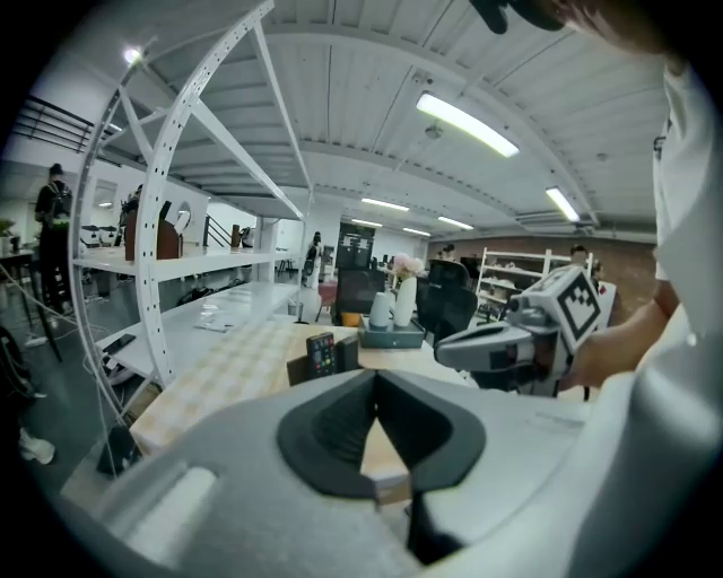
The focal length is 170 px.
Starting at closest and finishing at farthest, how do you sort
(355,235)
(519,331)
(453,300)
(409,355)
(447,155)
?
(519,331)
(409,355)
(453,300)
(447,155)
(355,235)

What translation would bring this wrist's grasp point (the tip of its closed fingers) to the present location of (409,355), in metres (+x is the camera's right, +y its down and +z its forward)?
(0.143, 0.198, 0.486)

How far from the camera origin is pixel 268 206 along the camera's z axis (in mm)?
1258

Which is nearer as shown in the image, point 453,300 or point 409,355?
point 409,355

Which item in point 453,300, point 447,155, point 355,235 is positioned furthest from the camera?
point 355,235

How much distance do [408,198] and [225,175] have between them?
4335 mm

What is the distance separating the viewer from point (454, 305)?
3.248 feet

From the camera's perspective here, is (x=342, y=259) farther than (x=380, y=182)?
Yes

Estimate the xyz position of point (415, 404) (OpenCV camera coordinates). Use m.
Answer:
(0.022, 0.055, 0.069)

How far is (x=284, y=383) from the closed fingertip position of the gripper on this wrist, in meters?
0.38

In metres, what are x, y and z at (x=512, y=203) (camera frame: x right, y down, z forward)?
(3.270, -1.906, 2.974)

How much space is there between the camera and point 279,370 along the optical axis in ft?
1.33

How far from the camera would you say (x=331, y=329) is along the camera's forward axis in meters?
0.72

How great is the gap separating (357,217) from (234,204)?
369.5cm

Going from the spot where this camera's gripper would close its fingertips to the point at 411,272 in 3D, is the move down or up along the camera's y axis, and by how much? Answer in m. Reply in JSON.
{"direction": "up", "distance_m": 0.110}

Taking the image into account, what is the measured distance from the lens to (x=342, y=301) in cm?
159.3

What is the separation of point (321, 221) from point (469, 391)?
5081mm

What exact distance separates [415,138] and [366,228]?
284.8cm

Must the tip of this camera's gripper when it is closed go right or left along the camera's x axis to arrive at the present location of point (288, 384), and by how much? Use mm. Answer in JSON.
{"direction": "left", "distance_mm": 205}

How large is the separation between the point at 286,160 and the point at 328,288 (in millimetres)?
1768

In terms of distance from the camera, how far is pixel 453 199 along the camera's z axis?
3648 millimetres

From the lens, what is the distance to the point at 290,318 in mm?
2079

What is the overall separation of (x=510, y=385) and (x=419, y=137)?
2.86 m

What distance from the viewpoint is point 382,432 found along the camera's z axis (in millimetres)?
277

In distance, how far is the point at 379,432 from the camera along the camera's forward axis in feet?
0.91

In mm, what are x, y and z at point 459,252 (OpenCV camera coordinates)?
(2972, -1147, 5173)

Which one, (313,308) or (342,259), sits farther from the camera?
(342,259)
